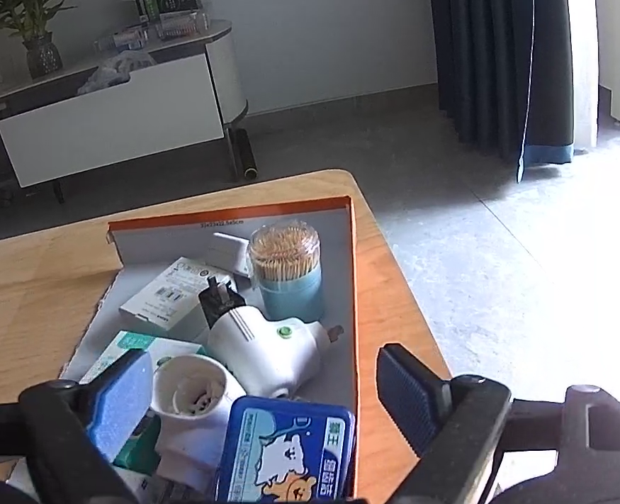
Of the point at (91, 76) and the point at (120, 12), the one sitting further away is the point at (120, 12).
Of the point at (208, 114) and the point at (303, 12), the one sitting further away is the point at (303, 12).
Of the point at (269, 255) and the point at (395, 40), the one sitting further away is the point at (395, 40).
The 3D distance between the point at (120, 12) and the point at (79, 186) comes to sixty centimetres.
